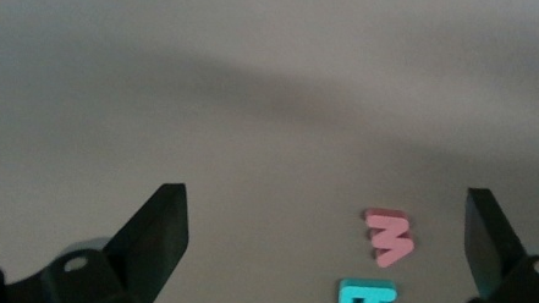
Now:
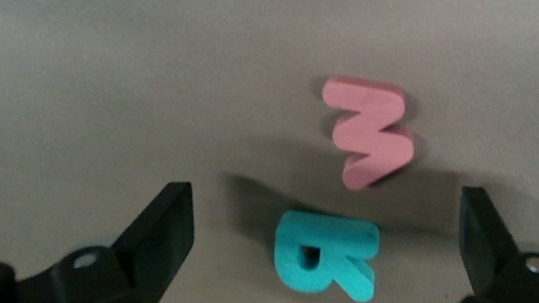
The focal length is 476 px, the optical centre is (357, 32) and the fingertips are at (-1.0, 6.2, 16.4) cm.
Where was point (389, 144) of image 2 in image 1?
[401, 243]
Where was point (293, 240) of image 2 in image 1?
[348, 295]
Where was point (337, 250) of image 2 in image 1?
[374, 298]
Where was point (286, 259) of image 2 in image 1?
out of view
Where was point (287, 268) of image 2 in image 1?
out of view
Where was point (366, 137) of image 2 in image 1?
[388, 241]
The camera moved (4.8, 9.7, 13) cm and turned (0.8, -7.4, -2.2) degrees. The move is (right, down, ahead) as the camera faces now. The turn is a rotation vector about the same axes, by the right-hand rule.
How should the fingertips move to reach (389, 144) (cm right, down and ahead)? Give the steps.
In image 1: (401, 243)
Lens distortion: small
Corrected for the turn = (401, 243) rotated by (-0.8, 7.4, 2.2) degrees = (456, 258)
Parallax in y = 258 − 144 = 114 px
Pixels from centre = 258 − 32 = 226 px
Depth = (focal length × move down − pixels from centre × move ahead) / parallax = (476 × 9.7 − 226 × 13) / 114 = (4617.2 − 2938) / 114 = 1679.2 / 114 = 14.7 cm
Right of the camera = (x − centre x) × depth / focal length = (389 − 357) × 14.7 / 476 = 1.0 cm
Down from the camera = (y − centre y) × depth / focal length = (144 − 32) × 14.7 / 476 = 3.5 cm
From the fingertips = (right, down, depth) − fingertips = (1.0, 3.5, 14.7) − (-1.0, 6.2, 16.4) = (2.0, -2.7, -1.7) cm
Would the fingertips close on that exact spot? no
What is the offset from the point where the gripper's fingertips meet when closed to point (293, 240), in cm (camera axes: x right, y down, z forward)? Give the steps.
In image 1: (348, 295)
Lens distortion: small
Corrected for the turn = (348, 295) rotated by (-0.8, 7.4, 2.2) degrees = (399, 306)
Parallax in x = 399 − 293 = 106 px
Pixels from centre = 399 − 357 = 42 px
Depth = (focal length × move right − pixels from centre × move ahead) / parallax = (476 × 4.8 − 42 × 13) / 106 = (2284.8 − 546) / 106 = 1738.8 / 106 = 16.4 cm
Right of the camera = (x − centre x) × depth / focal length = (293 − 357) × 16.4 / 476 = -2.2 cm
Down from the camera = (y − centre y) × depth / focal length = (240 − 32) × 16.4 / 476 = 7.2 cm
From the fingertips = (right, down, depth) − fingertips = (-2.2, 7.2, 16.4) − (-1.0, 6.2, 16.4) = (-1.2, 1.0, 0.0) cm
Would the fingertips close on that exact spot? yes
